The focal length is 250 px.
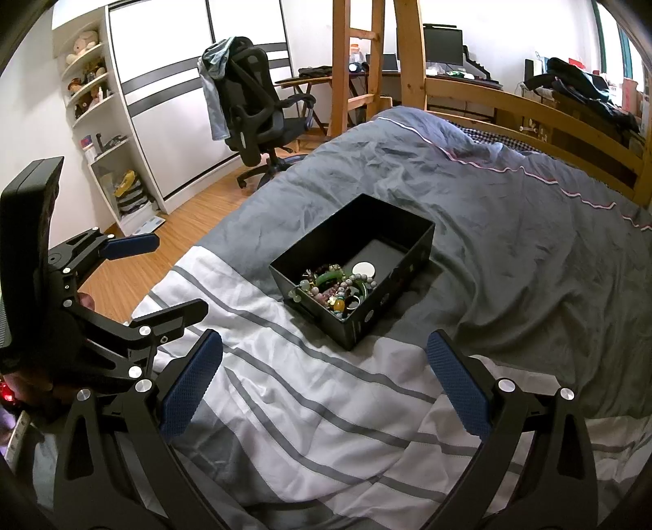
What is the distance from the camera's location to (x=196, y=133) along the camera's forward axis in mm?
1710

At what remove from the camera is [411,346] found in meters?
0.23

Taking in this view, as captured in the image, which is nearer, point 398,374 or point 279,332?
point 398,374

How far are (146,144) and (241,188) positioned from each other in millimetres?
885

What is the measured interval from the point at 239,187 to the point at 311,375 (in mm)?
1853

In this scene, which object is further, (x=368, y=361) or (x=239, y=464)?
(x=368, y=361)

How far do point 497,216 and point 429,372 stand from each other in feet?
0.99

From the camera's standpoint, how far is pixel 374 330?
0.26 m

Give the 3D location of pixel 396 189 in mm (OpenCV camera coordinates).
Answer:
(121, -127, 409)

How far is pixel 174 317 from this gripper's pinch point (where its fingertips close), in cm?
9.3

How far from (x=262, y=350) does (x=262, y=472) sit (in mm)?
133

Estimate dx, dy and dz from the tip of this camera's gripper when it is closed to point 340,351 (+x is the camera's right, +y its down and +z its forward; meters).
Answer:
(0.014, 0.055, 0.124)

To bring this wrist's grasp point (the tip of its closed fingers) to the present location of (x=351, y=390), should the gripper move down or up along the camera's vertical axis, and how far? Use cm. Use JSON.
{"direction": "down", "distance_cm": 8.5}

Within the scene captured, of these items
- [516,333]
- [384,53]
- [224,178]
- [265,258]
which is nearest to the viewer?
[516,333]

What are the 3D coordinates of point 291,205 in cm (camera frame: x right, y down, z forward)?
(-5.6, -9.4, 39.7)

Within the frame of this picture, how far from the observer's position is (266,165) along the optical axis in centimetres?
170.0

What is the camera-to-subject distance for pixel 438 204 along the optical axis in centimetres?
39.6

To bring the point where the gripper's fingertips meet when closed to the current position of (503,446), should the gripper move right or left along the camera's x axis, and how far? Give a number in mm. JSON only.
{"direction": "right", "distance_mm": 45}

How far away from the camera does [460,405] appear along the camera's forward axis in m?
0.07

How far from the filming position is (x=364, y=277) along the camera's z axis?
1.007 ft

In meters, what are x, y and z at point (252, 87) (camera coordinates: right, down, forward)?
(-0.419, -0.997, 1.126)

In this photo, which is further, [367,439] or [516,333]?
[516,333]

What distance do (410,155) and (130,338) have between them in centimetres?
55.0

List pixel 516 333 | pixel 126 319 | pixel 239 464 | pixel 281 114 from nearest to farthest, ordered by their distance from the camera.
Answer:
pixel 239 464 < pixel 516 333 < pixel 126 319 < pixel 281 114

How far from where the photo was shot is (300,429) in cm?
19.8

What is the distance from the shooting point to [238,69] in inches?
39.72

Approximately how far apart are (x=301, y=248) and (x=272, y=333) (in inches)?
4.22
